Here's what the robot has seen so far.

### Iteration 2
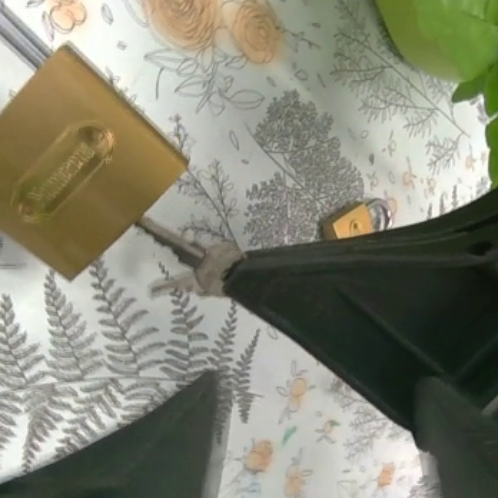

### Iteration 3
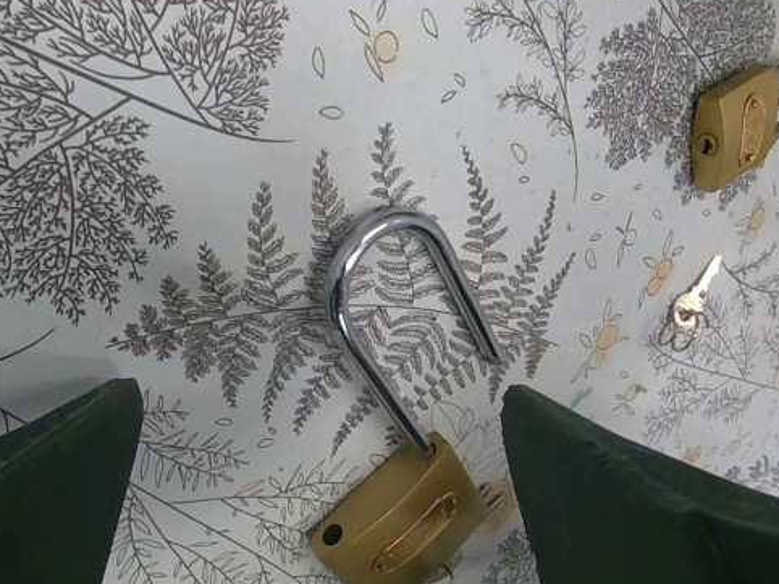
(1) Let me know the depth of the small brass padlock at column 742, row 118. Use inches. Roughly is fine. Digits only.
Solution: 9
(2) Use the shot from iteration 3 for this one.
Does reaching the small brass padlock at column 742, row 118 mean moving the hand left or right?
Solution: right
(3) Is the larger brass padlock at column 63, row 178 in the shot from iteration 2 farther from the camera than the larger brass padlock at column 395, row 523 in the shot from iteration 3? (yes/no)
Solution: No
